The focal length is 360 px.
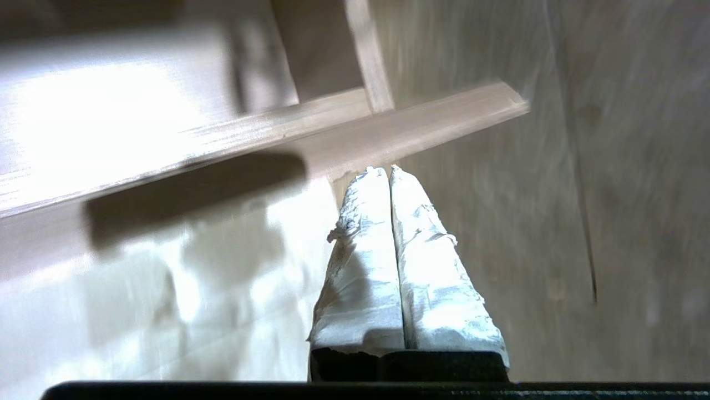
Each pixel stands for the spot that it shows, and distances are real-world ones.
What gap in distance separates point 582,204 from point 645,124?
6.7 centimetres

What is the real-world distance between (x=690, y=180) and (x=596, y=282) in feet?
0.324

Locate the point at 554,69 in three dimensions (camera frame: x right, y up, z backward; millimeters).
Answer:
(133, 88, -236)

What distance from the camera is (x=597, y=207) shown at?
0.244m

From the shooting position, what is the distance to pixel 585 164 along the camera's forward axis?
0.241 meters

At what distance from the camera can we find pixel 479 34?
275 millimetres

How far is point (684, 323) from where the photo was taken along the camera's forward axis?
0.733 ft

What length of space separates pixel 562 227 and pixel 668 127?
0.098 meters

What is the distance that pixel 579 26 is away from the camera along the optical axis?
0.215 metres

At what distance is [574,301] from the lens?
0.933ft

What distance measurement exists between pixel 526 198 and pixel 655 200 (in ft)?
0.289

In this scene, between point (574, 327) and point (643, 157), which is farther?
point (574, 327)

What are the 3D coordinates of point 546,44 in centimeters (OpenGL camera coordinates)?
(12.6, 10.4, -23.6)

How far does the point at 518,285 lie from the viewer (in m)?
0.329

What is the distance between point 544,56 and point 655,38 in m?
0.061

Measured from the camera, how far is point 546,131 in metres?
0.256

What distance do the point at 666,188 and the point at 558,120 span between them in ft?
0.245

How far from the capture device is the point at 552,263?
0.290m

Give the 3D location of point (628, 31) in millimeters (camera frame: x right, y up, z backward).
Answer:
(151, 94, -196)

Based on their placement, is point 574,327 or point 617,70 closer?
point 617,70
